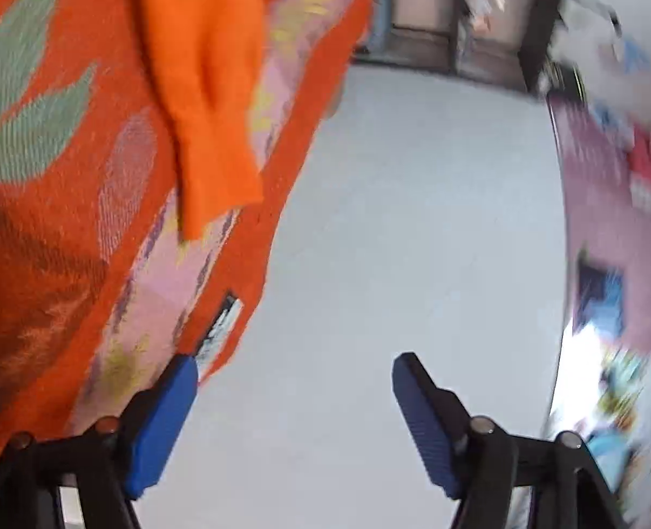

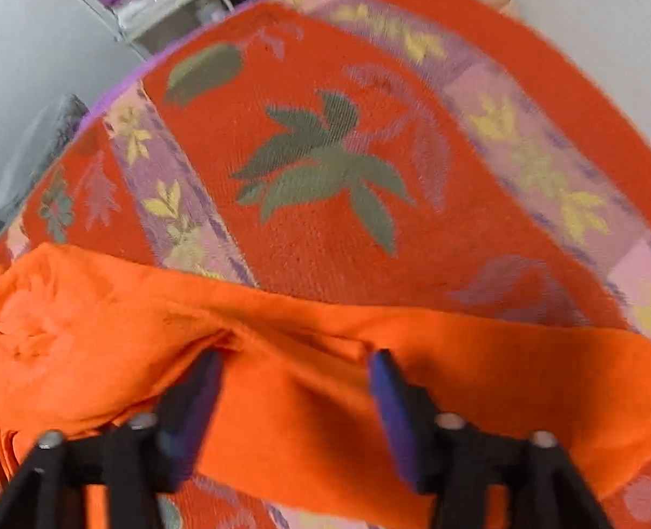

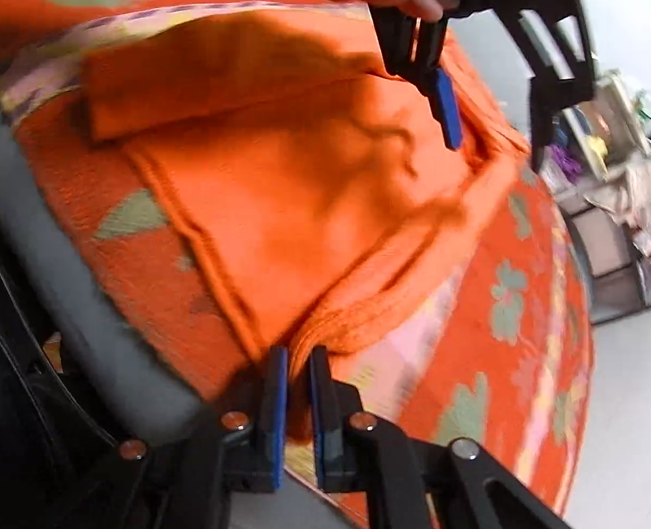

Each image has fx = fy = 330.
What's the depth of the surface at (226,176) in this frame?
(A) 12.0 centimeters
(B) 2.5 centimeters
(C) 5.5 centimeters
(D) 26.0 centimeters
A
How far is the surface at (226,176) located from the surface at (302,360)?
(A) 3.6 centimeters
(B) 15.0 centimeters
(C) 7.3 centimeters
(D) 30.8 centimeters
C
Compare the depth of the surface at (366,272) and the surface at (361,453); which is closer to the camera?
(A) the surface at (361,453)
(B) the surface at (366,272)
A
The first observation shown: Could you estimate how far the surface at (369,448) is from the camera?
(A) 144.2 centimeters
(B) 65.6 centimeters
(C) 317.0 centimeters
B
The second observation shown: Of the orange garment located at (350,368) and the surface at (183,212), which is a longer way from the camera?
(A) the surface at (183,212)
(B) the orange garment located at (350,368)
A
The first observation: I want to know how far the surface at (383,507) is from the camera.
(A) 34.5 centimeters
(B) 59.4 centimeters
B
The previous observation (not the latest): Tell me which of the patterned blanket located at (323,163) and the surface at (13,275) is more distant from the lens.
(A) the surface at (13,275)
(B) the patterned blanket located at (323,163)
A
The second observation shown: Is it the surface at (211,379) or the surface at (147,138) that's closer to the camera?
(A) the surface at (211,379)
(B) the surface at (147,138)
A
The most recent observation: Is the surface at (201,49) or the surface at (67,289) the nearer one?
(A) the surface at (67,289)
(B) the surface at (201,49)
A
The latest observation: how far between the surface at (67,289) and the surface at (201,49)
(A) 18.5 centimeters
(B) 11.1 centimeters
B
